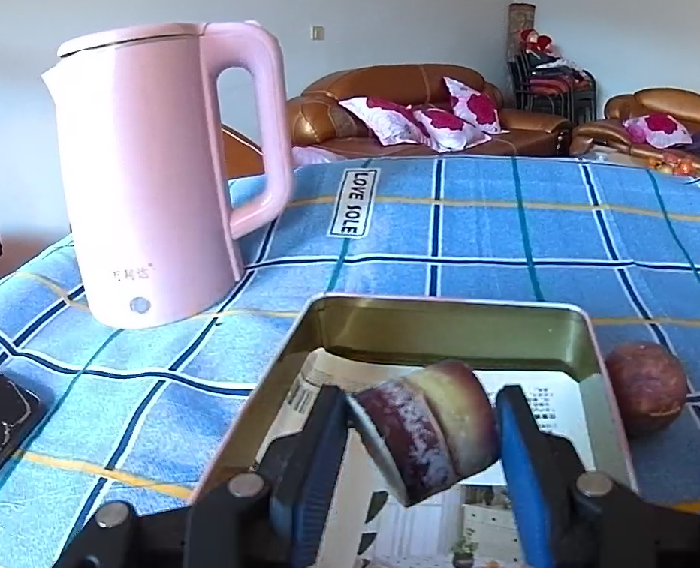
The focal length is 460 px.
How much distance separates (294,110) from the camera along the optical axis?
2.39 metres

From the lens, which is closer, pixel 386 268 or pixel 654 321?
pixel 654 321

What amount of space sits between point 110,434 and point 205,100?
23.2 cm

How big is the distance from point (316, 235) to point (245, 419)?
255 millimetres

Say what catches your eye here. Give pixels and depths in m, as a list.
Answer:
- paper-lined metal tin (434,321): 0.247 m
- purple-skinned fruit (426,430): 0.099 m
- blue plaid tablecloth (509,235): 0.377 m

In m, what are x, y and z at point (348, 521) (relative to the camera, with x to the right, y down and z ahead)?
(-0.003, 0.099, 0.173)

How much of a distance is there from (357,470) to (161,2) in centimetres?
237.9

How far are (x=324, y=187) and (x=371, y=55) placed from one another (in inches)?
110.50

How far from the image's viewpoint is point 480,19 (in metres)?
3.49

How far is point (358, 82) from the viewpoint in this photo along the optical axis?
2571 millimetres

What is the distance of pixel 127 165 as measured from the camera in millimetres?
283

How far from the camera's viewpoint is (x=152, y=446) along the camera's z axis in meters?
0.21

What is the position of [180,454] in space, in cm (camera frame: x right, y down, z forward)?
(-8.6, 8.3, 20.7)

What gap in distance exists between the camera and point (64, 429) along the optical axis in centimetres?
22.5

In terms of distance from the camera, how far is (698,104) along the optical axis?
269.5 centimetres

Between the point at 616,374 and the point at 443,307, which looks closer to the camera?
the point at 616,374

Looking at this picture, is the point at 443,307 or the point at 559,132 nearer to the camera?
the point at 443,307

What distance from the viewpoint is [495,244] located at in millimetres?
372
